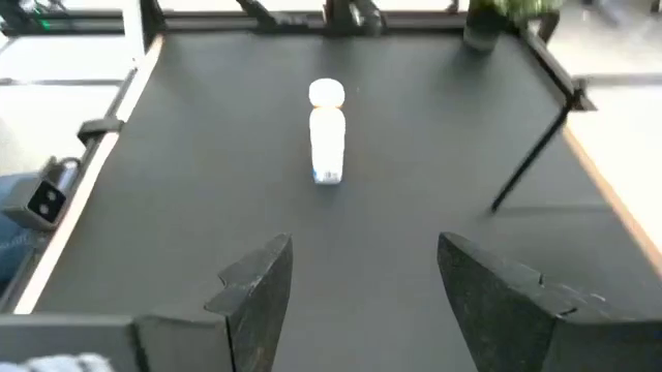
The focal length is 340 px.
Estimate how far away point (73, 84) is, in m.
0.594
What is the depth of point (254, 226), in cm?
39.4
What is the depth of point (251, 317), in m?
0.067
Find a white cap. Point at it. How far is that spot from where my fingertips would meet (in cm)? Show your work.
Where the fingertips would meet: pixel (365, 244), depth ≈ 10.9 cm
White cap: pixel (325, 91), depth ≈ 44.5 cm
Forward = object depth - fingertip depth = 44.5 - 10.9 = 33.6 cm
Right of the fingertips ≈ -2.0 cm
Down from the fingertips ≈ -14.6 cm
Total distance = √(forward² + right² + down²) = √(33.6² + (-2.0)² + (-14.6)²) = 36.7 cm
